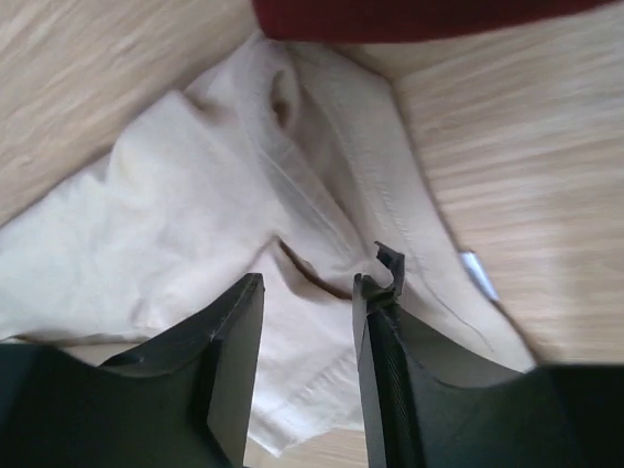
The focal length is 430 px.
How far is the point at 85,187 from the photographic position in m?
0.232

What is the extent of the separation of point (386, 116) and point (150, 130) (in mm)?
95

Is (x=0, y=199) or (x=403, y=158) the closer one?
(x=403, y=158)

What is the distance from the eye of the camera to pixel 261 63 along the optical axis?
0.123m

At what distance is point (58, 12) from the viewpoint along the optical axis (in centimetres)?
15.8

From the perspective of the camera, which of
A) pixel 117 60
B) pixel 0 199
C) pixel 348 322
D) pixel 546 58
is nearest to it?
pixel 546 58

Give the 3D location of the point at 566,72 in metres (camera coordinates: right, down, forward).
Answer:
(0.069, -0.044, 0.115)

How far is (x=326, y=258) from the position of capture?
169 mm

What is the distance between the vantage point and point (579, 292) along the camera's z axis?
0.550 ft

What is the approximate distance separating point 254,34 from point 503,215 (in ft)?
0.345

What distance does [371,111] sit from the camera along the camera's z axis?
139 mm

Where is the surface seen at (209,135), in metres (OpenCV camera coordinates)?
(-0.038, -0.036, 0.158)

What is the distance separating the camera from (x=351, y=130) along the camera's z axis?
14.4 cm

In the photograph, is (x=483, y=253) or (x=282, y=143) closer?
(x=282, y=143)

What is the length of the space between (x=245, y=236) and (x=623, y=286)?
0.154m

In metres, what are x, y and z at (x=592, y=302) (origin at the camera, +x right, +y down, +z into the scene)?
(0.111, 0.027, 0.169)

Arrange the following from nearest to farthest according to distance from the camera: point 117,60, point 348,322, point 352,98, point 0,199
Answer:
1. point 352,98
2. point 117,60
3. point 348,322
4. point 0,199

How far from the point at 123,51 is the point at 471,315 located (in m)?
0.184

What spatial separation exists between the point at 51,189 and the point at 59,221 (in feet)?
0.086

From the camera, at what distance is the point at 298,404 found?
26.5 cm

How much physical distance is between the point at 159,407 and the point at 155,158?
5.72 inches

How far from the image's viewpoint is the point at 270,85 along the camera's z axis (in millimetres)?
126

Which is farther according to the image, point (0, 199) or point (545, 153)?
point (0, 199)
